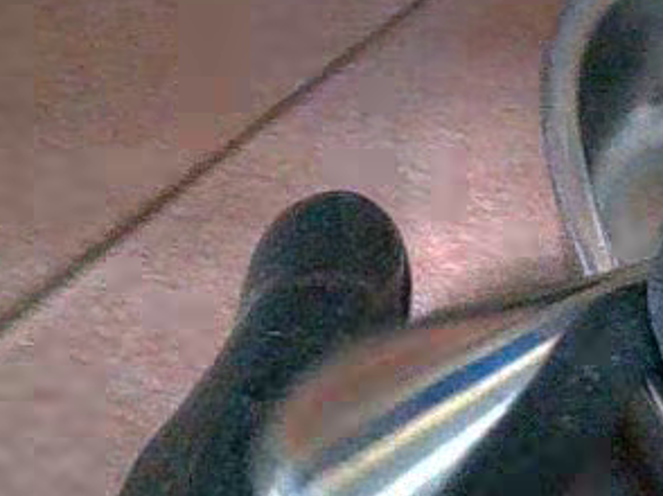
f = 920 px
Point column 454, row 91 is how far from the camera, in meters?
approximately 0.169 meters
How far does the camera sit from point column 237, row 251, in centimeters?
approximately 13.0 centimeters
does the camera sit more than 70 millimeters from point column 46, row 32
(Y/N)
Y
